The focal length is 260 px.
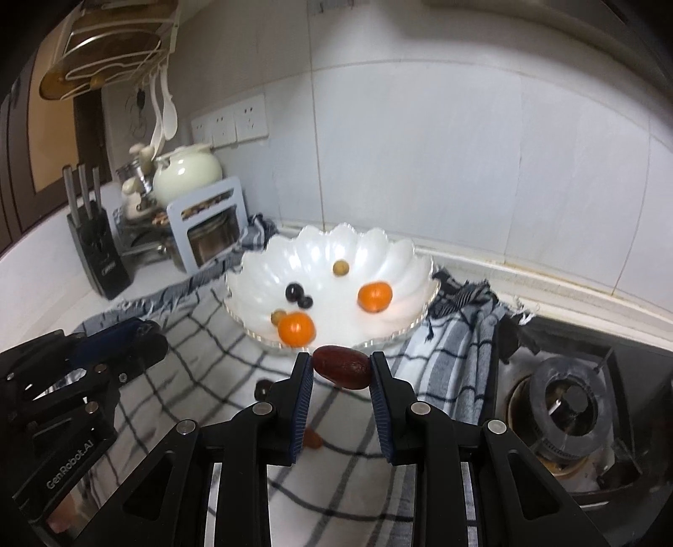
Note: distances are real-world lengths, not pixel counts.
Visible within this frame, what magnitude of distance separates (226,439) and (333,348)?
0.223 feet

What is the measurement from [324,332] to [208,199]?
33.8cm

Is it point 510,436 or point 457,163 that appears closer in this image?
point 510,436

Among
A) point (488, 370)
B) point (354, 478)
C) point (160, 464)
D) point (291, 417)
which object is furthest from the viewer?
point (488, 370)

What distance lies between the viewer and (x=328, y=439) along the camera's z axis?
21.8cm

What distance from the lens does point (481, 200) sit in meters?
0.34

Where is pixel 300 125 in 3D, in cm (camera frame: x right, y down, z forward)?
(-7.2, -29.4, 39.5)

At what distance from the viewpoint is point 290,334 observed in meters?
0.29

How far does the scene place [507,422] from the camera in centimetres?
19.7

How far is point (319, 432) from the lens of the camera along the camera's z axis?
0.23m

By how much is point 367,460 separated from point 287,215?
470 millimetres

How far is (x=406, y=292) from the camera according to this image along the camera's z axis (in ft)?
1.20

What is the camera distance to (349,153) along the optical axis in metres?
0.39

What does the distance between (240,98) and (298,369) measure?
550 millimetres

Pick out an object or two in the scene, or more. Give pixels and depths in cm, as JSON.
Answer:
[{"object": "small red-orange fruit", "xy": [313, 440], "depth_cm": 21.0}, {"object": "reddish-brown oval date", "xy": [343, 366], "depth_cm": 11.4}]

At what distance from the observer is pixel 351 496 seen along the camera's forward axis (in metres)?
0.17

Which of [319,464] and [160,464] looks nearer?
[160,464]

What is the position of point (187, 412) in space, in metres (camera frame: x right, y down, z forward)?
(-0.175, 0.141, 0.235)
